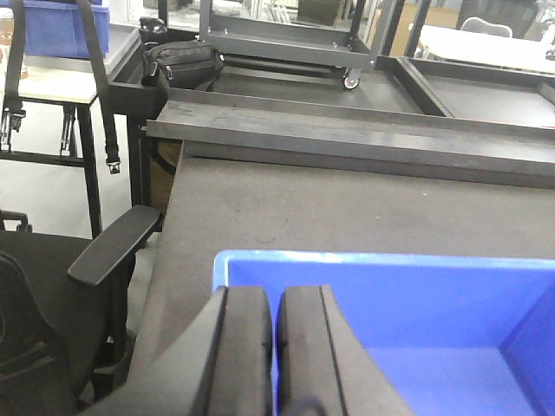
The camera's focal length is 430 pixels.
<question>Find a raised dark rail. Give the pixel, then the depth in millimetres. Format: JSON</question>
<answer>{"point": [347, 130], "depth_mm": 1140}</answer>
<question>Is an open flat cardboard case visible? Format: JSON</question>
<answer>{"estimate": false}</answer>
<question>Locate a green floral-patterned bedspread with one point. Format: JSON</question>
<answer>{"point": null}</answer>
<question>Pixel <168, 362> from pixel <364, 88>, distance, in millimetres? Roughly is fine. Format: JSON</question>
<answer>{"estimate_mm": 1784}</answer>
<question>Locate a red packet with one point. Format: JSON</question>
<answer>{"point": null}</answer>
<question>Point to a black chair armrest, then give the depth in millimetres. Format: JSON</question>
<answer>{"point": [114, 247], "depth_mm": 933}</answer>
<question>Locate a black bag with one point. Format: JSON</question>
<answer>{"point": [180, 61]}</answer>
